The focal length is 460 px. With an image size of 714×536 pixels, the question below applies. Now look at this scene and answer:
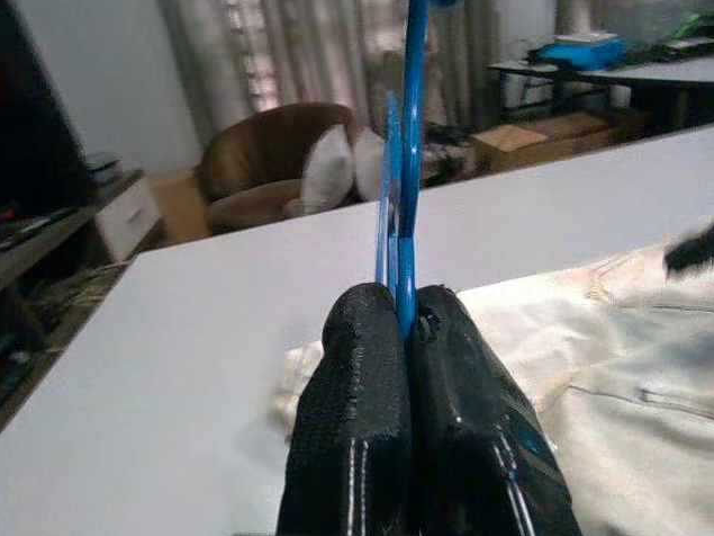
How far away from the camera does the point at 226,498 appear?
0.304 meters

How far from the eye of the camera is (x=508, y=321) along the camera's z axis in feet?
1.151

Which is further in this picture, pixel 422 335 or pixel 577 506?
pixel 577 506

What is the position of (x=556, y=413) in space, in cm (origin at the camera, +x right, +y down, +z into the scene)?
(11.5, 8.4, 26.2)

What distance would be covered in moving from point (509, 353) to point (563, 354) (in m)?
0.036

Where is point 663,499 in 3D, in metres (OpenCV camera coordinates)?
(0.143, 0.107, 0.210)

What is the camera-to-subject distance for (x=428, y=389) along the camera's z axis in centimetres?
6.6

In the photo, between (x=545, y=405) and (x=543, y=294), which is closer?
(x=545, y=405)

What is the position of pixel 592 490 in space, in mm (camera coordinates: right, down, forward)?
(115, 109, 221)

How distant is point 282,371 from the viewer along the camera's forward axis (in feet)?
1.316

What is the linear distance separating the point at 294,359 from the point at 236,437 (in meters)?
0.076

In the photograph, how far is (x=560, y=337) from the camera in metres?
0.332

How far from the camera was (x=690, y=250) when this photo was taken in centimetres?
25.4

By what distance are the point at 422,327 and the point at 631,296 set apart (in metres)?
0.335

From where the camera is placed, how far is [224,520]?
0.950 ft

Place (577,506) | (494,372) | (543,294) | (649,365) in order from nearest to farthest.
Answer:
(494,372), (577,506), (649,365), (543,294)

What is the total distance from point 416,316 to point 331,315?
1.6 cm

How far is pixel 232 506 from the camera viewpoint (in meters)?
0.298

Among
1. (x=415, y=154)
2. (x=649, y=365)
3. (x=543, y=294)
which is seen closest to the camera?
(x=415, y=154)

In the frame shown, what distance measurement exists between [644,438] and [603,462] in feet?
0.088

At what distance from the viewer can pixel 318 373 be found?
0.232 ft

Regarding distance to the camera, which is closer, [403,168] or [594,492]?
[403,168]
